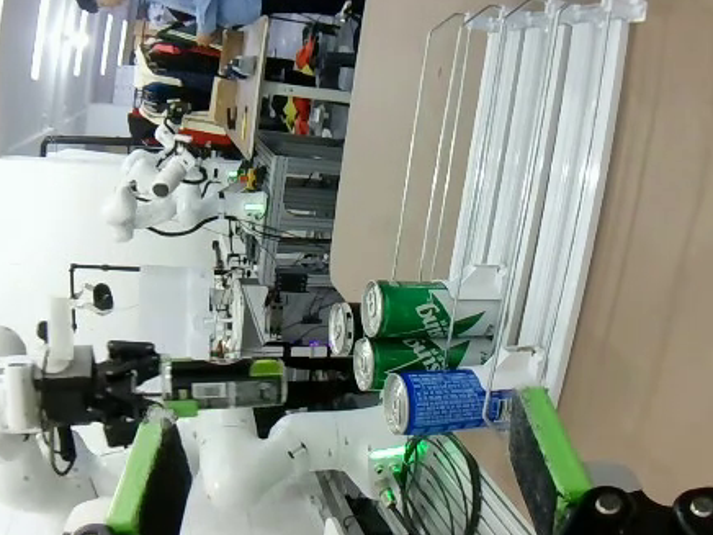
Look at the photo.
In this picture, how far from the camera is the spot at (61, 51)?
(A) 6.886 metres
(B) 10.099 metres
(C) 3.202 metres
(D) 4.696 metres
D
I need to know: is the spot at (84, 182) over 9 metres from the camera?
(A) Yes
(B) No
B
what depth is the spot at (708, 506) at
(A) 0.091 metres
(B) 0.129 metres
A
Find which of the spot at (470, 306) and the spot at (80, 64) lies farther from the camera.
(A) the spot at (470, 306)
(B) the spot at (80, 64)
B
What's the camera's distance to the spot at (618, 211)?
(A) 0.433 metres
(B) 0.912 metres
A
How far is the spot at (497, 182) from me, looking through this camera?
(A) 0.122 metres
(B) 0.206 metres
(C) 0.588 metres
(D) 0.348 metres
C
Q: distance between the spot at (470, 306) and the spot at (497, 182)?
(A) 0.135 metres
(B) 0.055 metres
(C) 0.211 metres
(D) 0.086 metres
A
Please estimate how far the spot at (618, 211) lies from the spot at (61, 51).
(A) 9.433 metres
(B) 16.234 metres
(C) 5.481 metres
C
